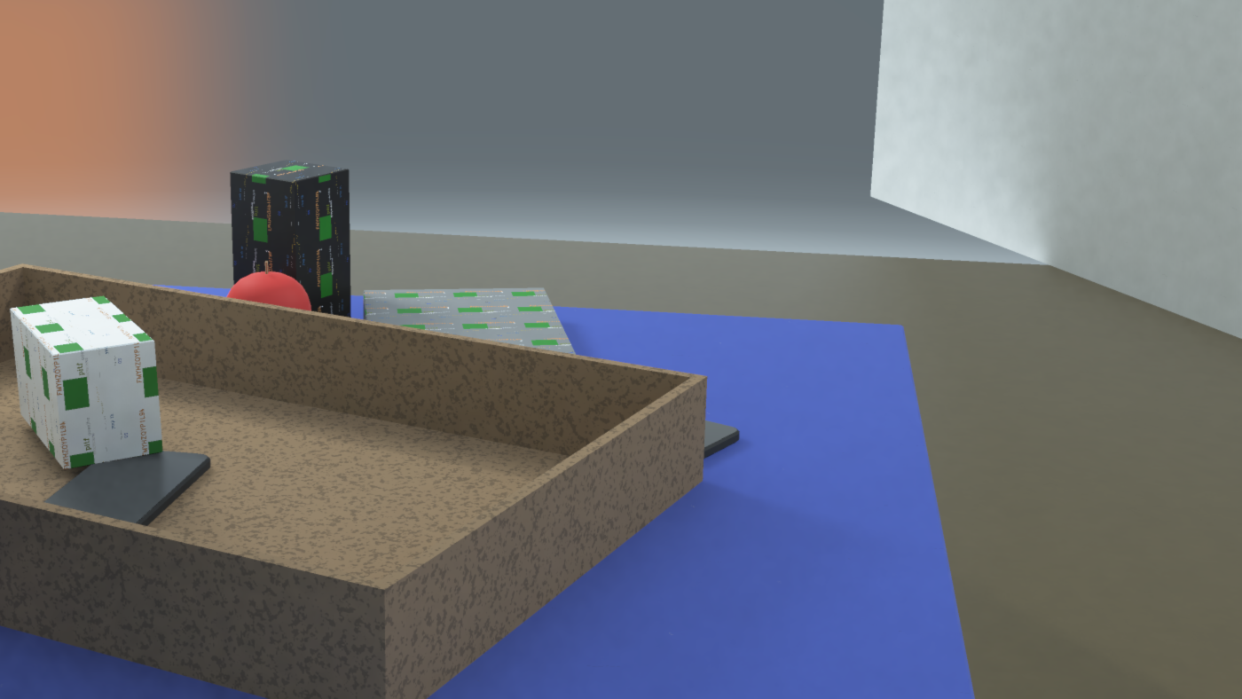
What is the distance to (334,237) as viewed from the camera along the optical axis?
1.542 meters

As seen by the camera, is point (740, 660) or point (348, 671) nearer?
point (348, 671)

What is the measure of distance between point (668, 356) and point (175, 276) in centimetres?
400.6

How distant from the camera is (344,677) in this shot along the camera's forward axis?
882 mm

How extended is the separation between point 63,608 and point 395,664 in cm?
20.2

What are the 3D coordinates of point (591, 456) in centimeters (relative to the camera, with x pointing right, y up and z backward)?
(-1.7, -6.3, -105.3)

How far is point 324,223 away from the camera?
152.6 centimetres

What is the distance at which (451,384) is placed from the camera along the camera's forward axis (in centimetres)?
128.7

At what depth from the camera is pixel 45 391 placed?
1196mm

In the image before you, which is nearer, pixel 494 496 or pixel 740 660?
pixel 740 660

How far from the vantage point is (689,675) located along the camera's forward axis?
945 mm

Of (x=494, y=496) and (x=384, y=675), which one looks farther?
(x=494, y=496)

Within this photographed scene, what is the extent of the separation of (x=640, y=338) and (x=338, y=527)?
49.7cm

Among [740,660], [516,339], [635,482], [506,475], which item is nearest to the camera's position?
[740,660]

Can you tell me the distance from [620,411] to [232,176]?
474mm

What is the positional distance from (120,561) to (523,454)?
0.383 meters

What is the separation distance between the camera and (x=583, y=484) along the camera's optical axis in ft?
3.439

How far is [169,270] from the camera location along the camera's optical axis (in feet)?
17.503

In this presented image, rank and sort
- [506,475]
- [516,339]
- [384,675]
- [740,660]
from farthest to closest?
[516,339] → [506,475] → [740,660] → [384,675]

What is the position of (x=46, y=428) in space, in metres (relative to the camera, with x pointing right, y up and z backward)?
(-0.389, -0.054, -1.212)

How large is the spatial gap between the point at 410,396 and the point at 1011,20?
191.13 inches

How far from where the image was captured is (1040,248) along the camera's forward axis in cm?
577.5

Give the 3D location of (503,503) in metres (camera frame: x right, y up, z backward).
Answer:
(-0.064, -0.083, -0.970)
